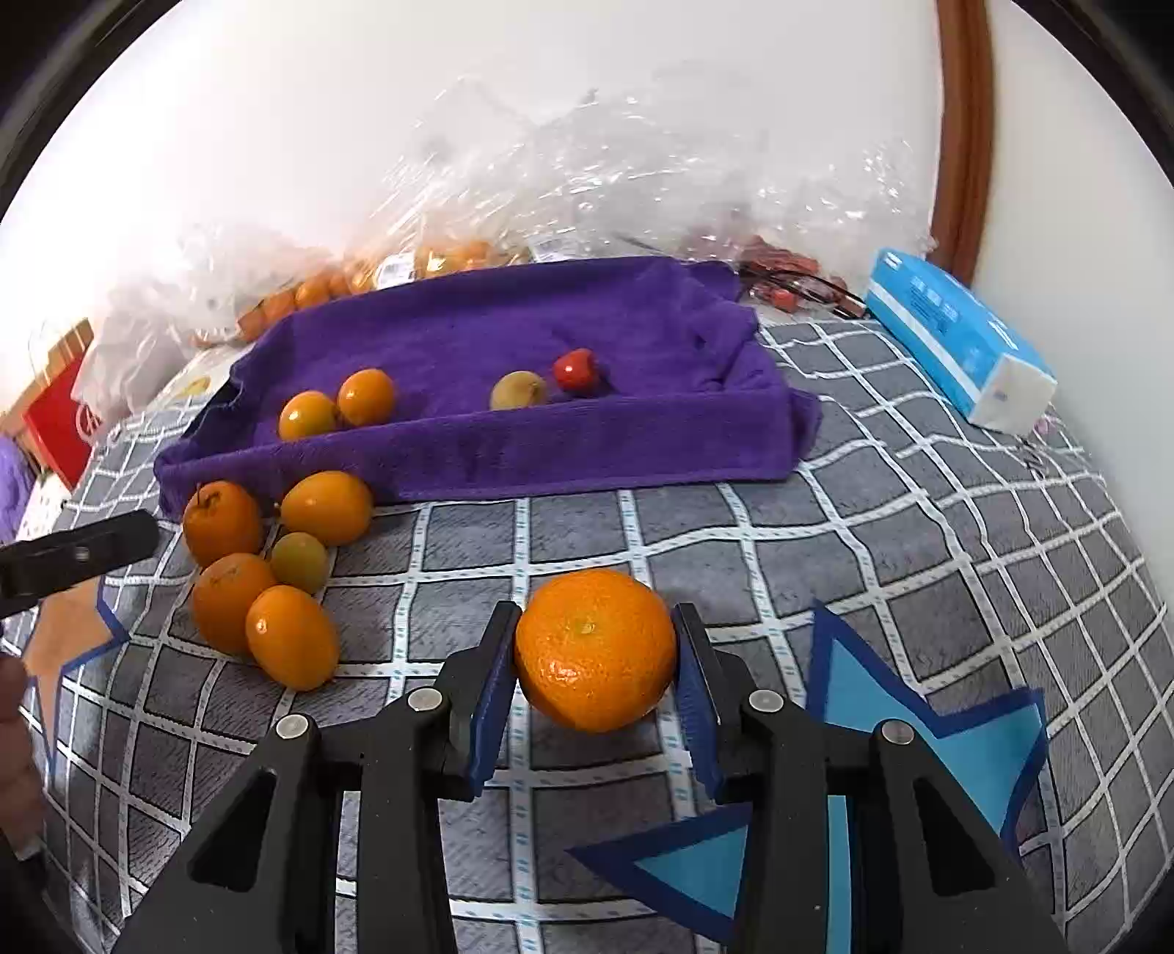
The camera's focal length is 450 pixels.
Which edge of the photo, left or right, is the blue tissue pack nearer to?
right
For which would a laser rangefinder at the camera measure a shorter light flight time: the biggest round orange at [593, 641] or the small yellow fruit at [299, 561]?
the biggest round orange
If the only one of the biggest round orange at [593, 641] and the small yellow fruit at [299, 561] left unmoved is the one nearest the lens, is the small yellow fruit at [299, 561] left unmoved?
no
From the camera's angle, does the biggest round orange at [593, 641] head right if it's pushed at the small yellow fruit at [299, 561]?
no
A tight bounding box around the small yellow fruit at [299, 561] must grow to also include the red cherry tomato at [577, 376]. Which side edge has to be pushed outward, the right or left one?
right
